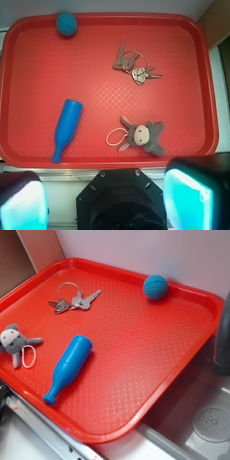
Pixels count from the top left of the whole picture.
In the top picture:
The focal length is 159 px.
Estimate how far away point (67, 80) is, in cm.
30.6
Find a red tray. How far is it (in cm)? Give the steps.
Pixel: (33, 71)
Edge pixels: (106, 13), (106, 167)
Size in the image = 167 - 13 = 154 px
Real size ~ 29.9 cm
Distance = focal length * real size / size in the image = 159 * 29.9 / 154 = 30.9 cm
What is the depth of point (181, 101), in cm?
30.4
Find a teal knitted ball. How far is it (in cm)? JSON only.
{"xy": [67, 23], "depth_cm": 29.5}
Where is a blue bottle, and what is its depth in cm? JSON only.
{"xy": [67, 128], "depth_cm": 26.8}
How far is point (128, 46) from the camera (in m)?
0.315
